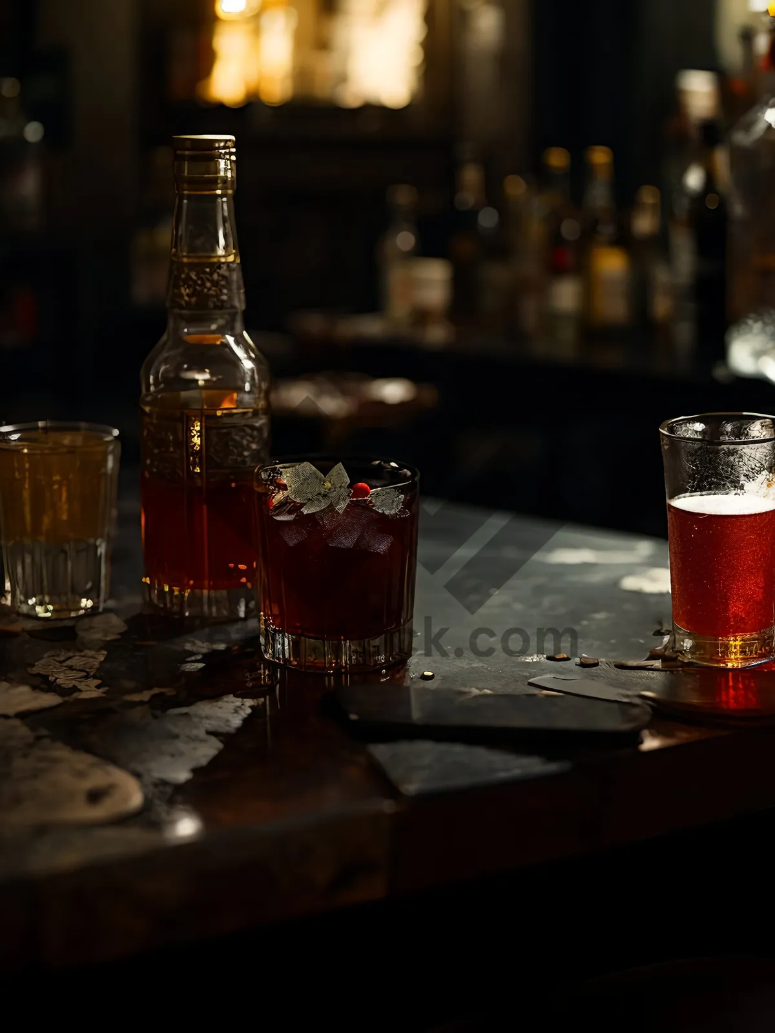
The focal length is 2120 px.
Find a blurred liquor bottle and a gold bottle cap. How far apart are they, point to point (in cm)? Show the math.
Blurred liquor bottle: at (702, 249), depth ≈ 226.4 cm
Gold bottle cap: at (205, 163), depth ≈ 108.5 cm
Offset in the image plane ≈ 44.1 cm
Depth offset = 226.4 − 108.5 = 117.9 cm
Straight-line distance = √(offset in the image plane² + depth offset²) = √(44.1² + 117.9²) = 125.9 cm
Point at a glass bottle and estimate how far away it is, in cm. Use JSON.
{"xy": [203, 404], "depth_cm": 112.5}
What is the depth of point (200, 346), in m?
1.13
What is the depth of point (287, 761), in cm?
92.6
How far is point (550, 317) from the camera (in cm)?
263.2
